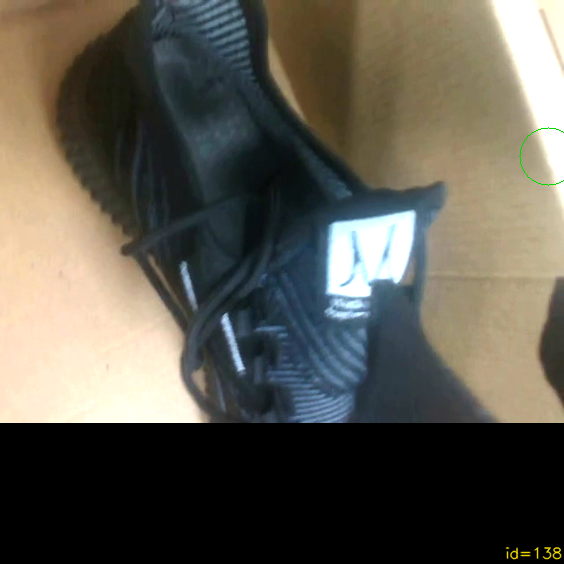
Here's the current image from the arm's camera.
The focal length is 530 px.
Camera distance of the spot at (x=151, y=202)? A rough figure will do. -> The distance between the lens and the spot at (x=151, y=202) is 183 millimetres.
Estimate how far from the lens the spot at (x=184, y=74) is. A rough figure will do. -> The spot at (x=184, y=74) lies at roughly 165 millimetres from the camera.
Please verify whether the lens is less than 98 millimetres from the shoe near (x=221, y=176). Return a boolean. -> false
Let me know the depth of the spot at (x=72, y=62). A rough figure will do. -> Measured from the camera, the spot at (x=72, y=62) is 231 millimetres away.
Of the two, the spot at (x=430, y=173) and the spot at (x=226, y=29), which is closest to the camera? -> Out of the spot at (x=430, y=173) and the spot at (x=226, y=29), closest to the camera is the spot at (x=226, y=29).
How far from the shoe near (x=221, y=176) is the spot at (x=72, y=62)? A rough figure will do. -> The vector from the spot at (x=72, y=62) to the shoe near (x=221, y=176) has a length of 108 millimetres.
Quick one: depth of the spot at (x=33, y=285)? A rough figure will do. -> The z-distance from the camera to the spot at (x=33, y=285) is 220 millimetres.
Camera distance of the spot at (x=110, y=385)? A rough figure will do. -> Along the camera's viewing axis, the spot at (x=110, y=385) is 228 millimetres out.
